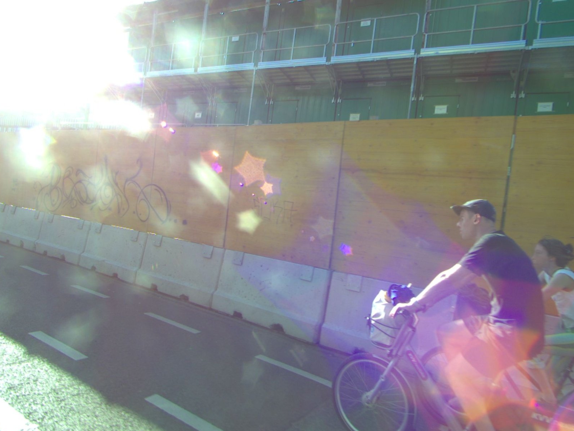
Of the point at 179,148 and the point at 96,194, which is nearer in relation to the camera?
the point at 179,148

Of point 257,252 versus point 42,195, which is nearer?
point 257,252

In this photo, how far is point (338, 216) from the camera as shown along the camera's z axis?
16.2ft

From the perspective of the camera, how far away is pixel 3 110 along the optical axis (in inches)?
2407

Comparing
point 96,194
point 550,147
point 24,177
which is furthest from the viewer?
point 24,177

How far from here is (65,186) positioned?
865cm

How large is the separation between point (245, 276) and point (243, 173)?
162cm

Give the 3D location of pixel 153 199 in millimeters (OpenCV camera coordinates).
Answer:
(-2626, -305, 6995)

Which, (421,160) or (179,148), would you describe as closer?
(421,160)

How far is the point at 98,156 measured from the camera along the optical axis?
8.00 metres

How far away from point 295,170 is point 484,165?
2.49 metres

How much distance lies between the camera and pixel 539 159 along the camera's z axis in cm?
378

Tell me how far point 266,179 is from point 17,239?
7.83 metres

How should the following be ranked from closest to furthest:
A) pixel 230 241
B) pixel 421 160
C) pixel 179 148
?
pixel 421 160, pixel 230 241, pixel 179 148

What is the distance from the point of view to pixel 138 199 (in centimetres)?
720

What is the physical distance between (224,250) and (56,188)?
571cm

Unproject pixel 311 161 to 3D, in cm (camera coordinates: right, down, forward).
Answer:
(36, -76, 517)

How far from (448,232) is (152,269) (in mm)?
5232

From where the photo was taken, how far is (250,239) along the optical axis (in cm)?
573

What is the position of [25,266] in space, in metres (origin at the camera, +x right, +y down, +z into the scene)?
(-5.36, 1.01, 7.28)

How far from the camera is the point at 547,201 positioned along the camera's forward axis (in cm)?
375

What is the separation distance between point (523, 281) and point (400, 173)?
261 centimetres

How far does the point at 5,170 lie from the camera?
34.0ft
